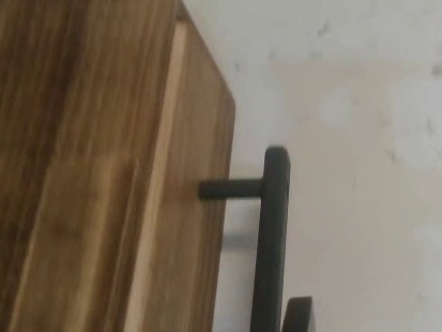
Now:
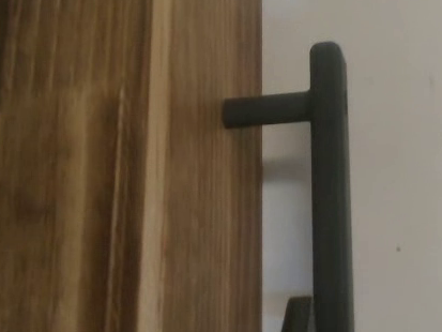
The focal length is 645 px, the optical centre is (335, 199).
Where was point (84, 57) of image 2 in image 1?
[113, 137]
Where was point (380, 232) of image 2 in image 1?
[308, 290]
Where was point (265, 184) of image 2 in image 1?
[225, 251]
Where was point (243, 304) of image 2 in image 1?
out of view
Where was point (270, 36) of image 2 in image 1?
[239, 146]
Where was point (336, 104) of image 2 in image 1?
[280, 187]
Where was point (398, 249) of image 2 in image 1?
[321, 303]
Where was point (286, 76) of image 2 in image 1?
[248, 174]
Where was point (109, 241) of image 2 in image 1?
[116, 254]
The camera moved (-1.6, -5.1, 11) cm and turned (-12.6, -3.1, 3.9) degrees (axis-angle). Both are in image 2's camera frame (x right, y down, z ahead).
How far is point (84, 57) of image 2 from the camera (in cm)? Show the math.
Same point in image 1: (113, 137)
Lens distortion: small
Corrected for the turn = (113, 137) rotated by (12.6, 3.1, -3.9) degrees = (134, 6)
Disparity in y = 6 - 57 = -51 px
Pixels from centre = 6 - 199 = -193 px
Depth = (focal length × move down - pixels from centre × move ahead) / disparity = (645 × (-5.1) - (-193) × 11) / (-51) = (-3289.5 - (-2123)) / (-51) = -1166.5 / (-51) = 22.9 cm
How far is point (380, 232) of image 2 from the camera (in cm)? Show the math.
Same point in image 1: (308, 290)
Lens distortion: small
Corrected for the turn = (308, 290) rotated by (12.6, 3.1, -3.9) degrees = (344, 148)
Disparity in y = 148 - 232 = -84 px
Pixels from centre = 148 - 199 = -51 px
Depth = (focal length × move down - pixels from centre × move ahead) / disparity = (645 × (-5.1) - (-51) × 11) / (-84) = (-3289.5 - (-561)) / (-84) = -2728.5 / (-84) = 32.5 cm
